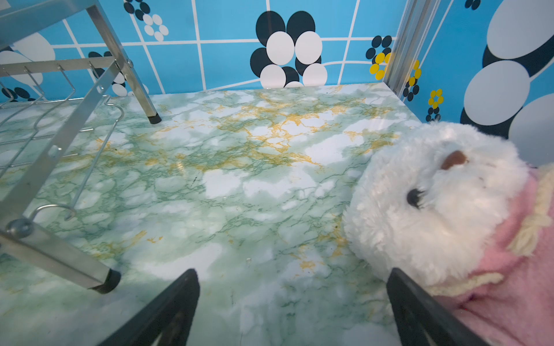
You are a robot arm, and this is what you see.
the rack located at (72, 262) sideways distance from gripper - 14.2 cm left.
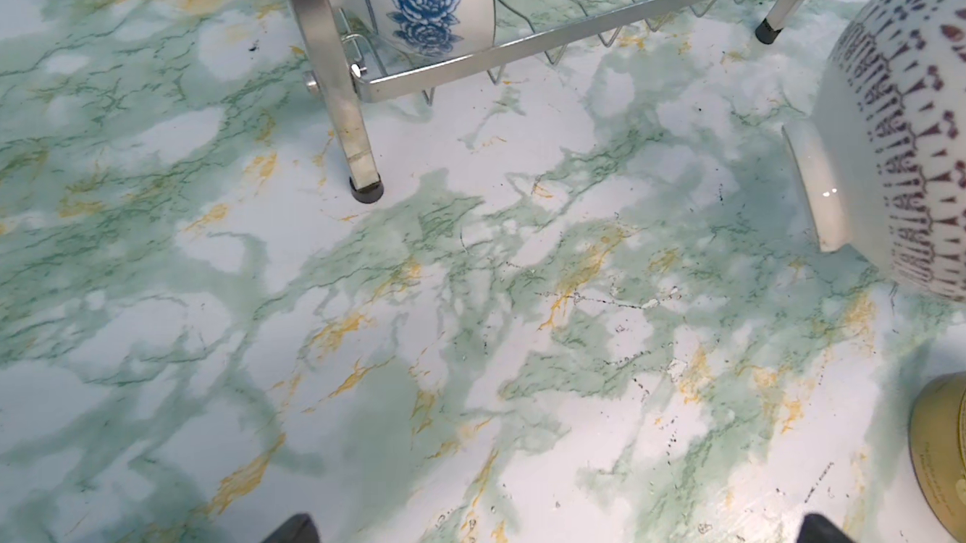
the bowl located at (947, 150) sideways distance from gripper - 10.8 cm right.
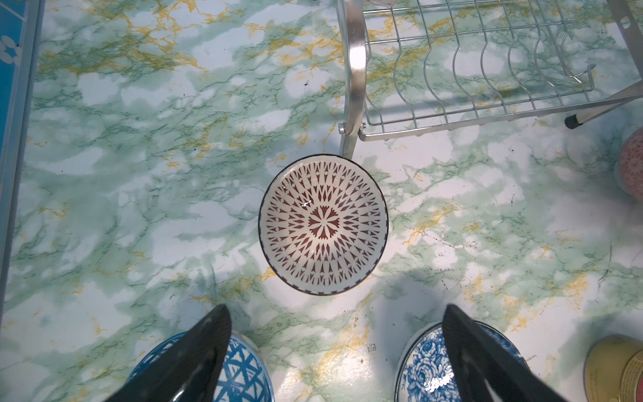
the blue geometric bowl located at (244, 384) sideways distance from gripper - 8.2 cm left.
